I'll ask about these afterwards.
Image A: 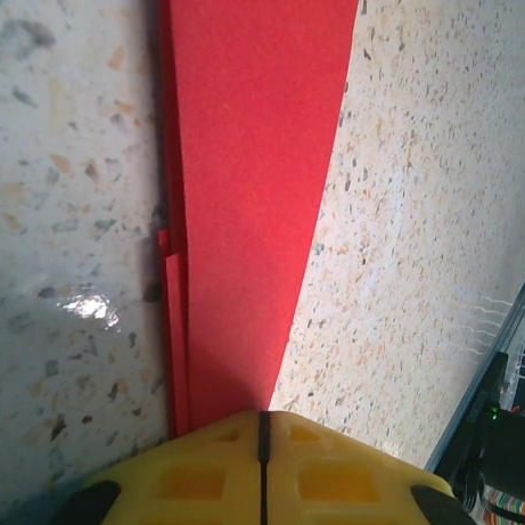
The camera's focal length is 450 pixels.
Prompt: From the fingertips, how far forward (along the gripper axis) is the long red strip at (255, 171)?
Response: 0.006 m

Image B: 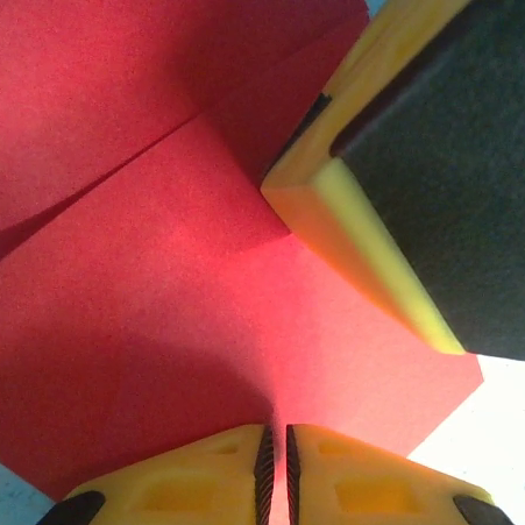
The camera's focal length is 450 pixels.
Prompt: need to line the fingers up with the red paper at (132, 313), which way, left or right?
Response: Left

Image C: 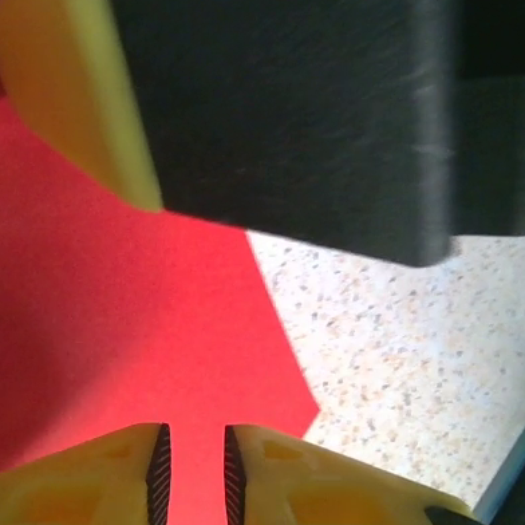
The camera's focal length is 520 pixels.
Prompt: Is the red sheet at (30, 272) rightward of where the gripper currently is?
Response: Nope

